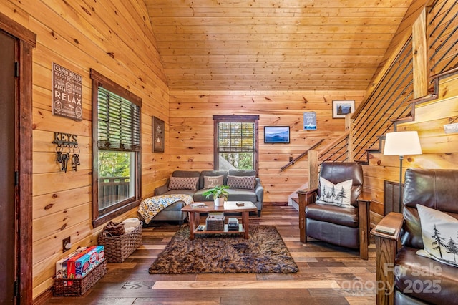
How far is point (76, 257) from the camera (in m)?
1.810
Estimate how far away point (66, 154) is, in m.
1.972
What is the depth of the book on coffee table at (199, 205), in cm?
308.5
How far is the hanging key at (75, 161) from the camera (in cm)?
209.2
